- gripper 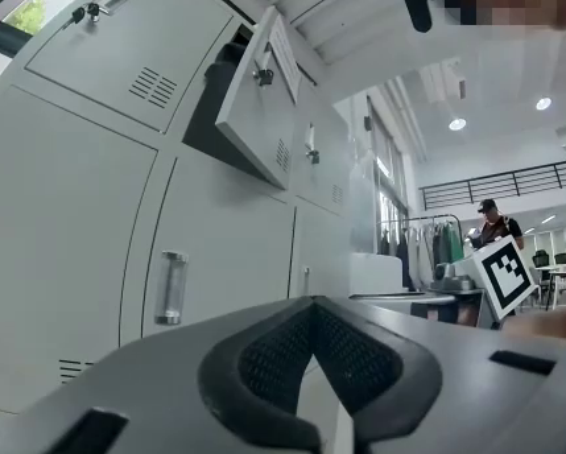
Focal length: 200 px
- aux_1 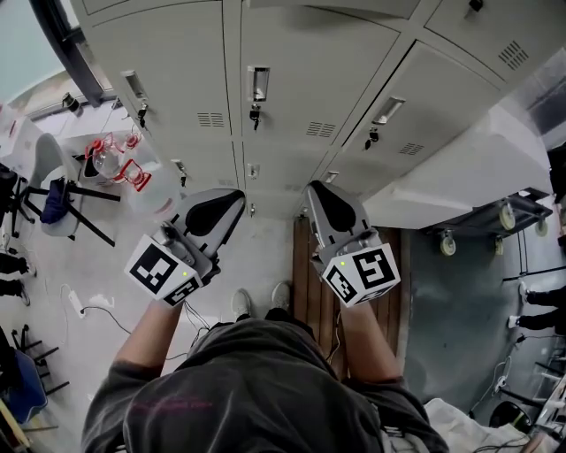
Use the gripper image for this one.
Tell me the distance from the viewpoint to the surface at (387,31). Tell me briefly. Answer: Approximately 95.0 cm.
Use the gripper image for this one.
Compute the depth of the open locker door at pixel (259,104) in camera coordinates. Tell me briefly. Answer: Around 33.0 cm.
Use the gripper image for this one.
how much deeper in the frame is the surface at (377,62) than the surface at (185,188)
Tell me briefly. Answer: 80.2 cm.
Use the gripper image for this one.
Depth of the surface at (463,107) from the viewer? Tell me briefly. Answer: Roughly 320.3 cm.
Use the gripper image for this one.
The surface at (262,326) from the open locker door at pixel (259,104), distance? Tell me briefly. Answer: Roughly 36.7 cm in a straight line.
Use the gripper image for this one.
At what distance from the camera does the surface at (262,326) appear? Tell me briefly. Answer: Roughly 8.4 cm.
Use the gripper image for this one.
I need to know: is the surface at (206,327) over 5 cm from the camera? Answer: yes
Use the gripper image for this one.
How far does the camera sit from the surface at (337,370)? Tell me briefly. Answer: I'd say 8.8 cm.
